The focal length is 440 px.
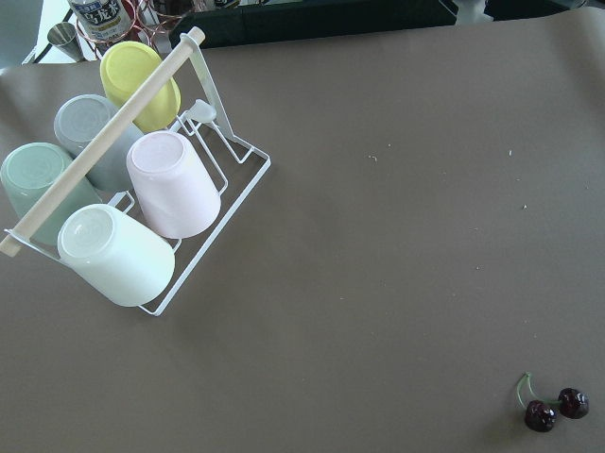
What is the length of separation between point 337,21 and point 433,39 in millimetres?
132

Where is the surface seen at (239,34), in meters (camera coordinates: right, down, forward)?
(-0.085, -0.262, 0.592)

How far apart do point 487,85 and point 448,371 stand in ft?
1.19

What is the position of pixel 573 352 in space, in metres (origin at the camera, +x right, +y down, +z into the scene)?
(0.282, 0.129, 0.457)

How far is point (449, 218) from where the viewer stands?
0.51 m

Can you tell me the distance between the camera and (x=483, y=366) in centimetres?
45.6

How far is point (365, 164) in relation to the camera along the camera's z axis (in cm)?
53.8

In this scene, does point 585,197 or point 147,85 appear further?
point 585,197

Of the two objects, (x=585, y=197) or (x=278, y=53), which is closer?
(x=585, y=197)

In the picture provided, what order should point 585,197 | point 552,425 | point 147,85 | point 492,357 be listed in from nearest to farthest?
point 147,85, point 552,425, point 492,357, point 585,197

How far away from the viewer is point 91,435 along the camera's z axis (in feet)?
1.47

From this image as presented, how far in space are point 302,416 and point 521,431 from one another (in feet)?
0.71

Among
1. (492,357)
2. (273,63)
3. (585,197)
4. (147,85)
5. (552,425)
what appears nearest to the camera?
(147,85)

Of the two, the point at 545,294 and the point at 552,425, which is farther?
the point at 545,294

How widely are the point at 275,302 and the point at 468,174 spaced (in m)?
0.28

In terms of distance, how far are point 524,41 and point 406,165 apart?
24.9 centimetres

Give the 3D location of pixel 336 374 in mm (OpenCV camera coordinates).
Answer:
(34, 152, 459)

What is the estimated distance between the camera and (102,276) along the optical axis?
354 millimetres

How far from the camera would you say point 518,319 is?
470 mm

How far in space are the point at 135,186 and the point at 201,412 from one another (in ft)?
0.79

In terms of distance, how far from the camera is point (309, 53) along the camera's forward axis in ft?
1.95

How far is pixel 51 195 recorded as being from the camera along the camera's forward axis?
13.66 inches

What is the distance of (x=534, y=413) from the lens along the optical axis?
1.371 ft
